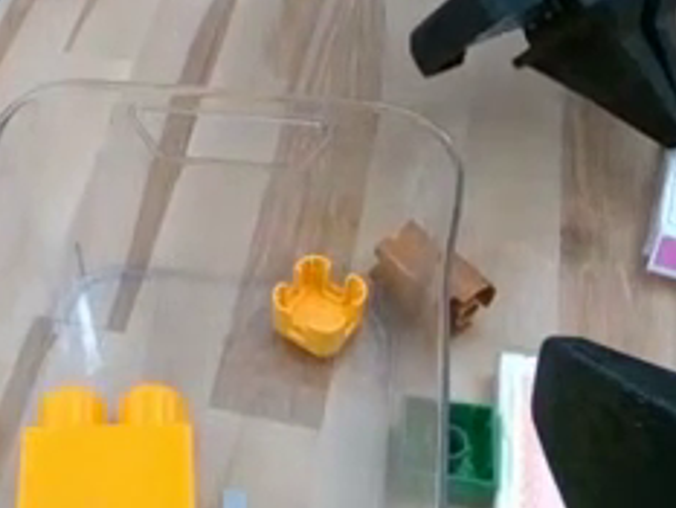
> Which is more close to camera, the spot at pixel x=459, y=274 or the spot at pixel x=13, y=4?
the spot at pixel x=459, y=274
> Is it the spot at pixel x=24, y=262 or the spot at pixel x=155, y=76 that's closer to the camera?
the spot at pixel x=24, y=262
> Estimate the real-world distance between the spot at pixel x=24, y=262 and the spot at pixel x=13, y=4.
19.8 cm
